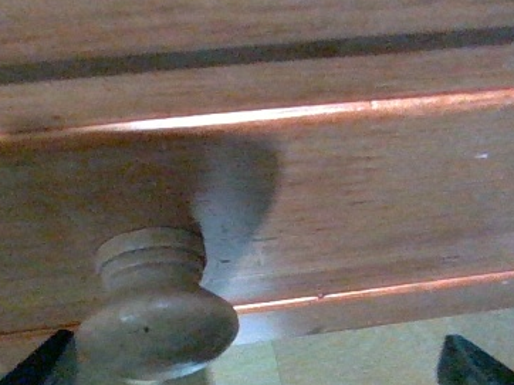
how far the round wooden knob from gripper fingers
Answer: 1.1 inches
